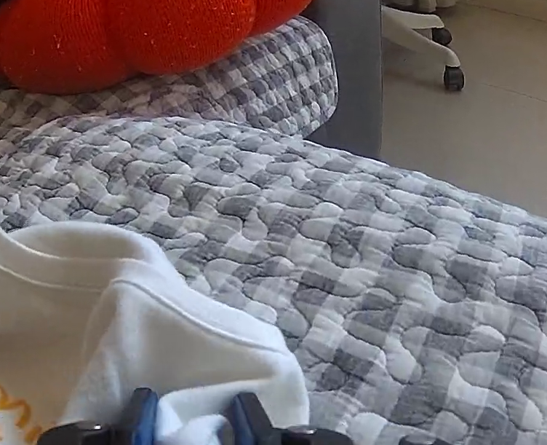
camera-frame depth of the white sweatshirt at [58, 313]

Roughly 6.6 inches

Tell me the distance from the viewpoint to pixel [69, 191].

Roughly 12.5 inches

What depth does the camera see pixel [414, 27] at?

Roughly 57.4 inches

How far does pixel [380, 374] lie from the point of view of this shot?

Roughly 7.7 inches

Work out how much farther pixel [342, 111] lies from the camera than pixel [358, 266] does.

Roughly 19.9 inches

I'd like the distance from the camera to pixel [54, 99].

Roughly 17.8 inches

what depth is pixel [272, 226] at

Roughly 10.8 inches

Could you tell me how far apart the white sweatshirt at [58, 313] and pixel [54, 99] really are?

Roughly 13.5 inches

